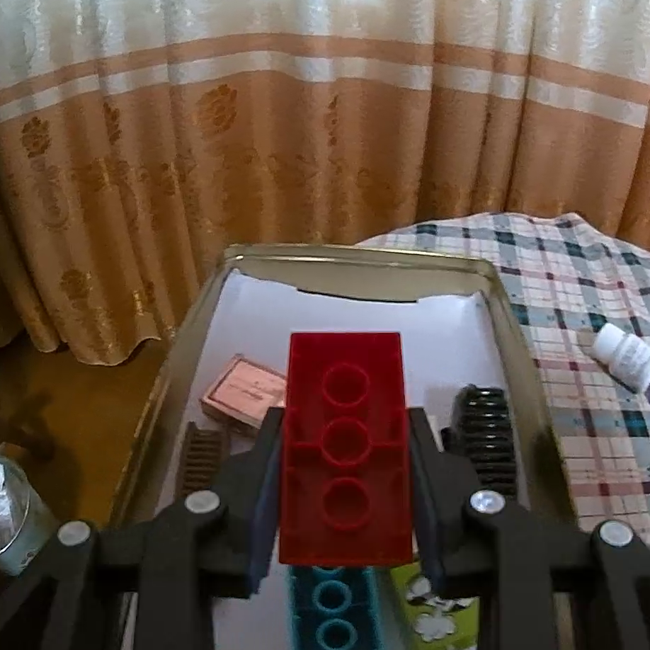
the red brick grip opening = 3.2 cm
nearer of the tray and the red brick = the red brick
